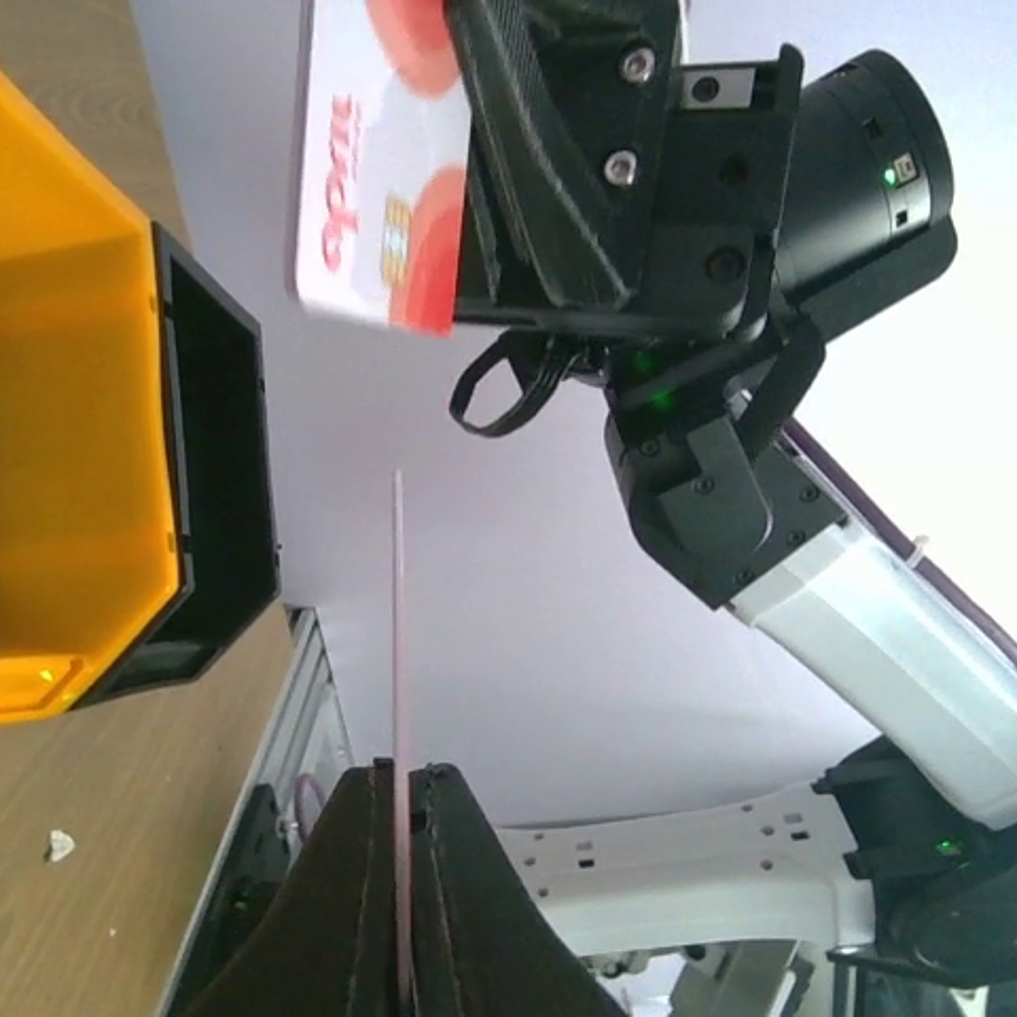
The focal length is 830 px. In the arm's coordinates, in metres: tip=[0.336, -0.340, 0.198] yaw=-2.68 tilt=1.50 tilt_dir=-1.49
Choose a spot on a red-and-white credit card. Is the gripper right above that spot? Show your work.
Red-and-white credit card: pixel (388, 115)
Where the gripper would land: left of the image
Offset right in the image ≈ -0.048 m (as if seen from straight overhead; perspective puts the point's pixel right of the landing spot)
Offset up in the image ≈ 0.072 m
Image right, in the arm's axes = (cos(yaw), sin(yaw)) = (cos(-2.68), sin(-2.68)) = (-0.895, -0.445)
Image up, in the arm's axes = (-sin(yaw), cos(yaw)) = (0.445, -0.895)
Move = offset right × image right + offset up × image up = -0.048 × (-0.895, -0.445) + 0.072 × (0.445, -0.895) = (0.075, -0.043) m
Target = tip + move = (0.336, -0.340) + (0.075, -0.043) = (0.411, -0.383) m
Length of the move = √(0.075² + (-0.043)²) = 0.086 m
Lined up (within 0.02 m)? 0.086 ≥ 0.02, so no
